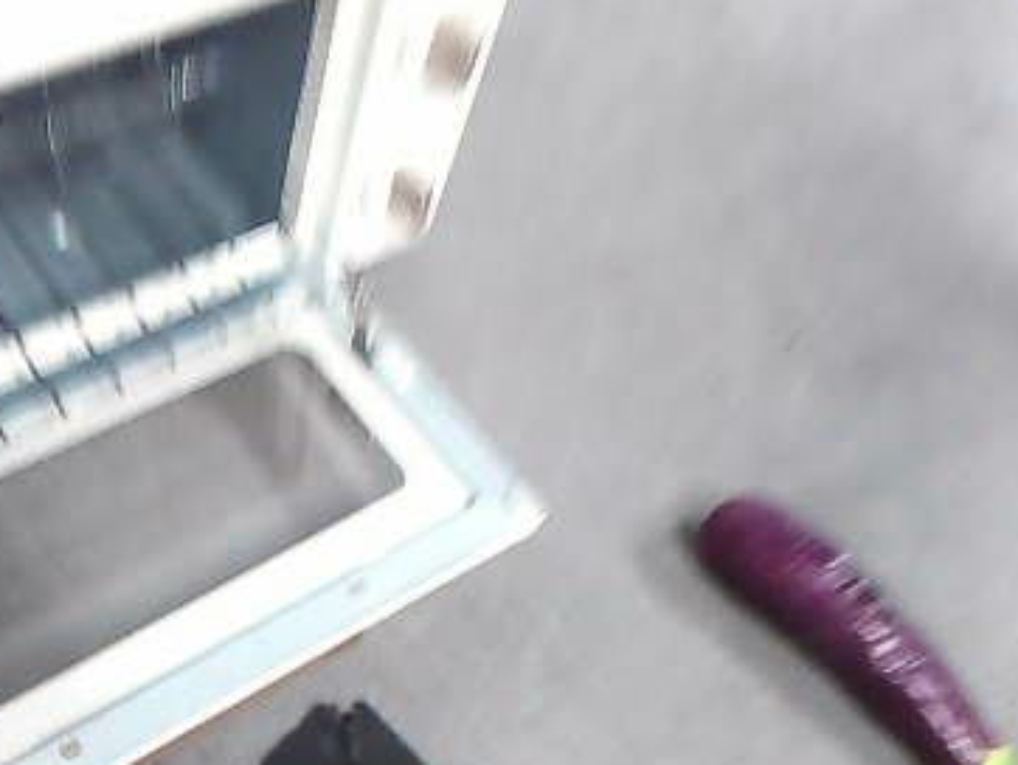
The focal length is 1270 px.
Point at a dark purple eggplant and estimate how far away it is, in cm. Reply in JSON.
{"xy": [797, 577], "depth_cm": 52.8}
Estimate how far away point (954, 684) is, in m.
0.52
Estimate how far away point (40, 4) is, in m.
0.38
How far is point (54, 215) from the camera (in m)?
0.56
